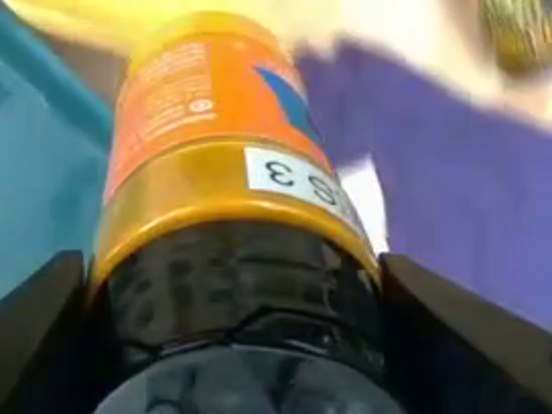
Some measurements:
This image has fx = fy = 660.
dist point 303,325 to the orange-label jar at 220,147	0.034 m
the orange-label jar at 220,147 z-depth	0.098 m
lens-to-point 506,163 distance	0.369 m
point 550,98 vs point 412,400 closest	point 412,400
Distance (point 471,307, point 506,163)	0.296 m
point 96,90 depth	0.257 m
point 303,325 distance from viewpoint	0.074 m
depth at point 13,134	0.247 m
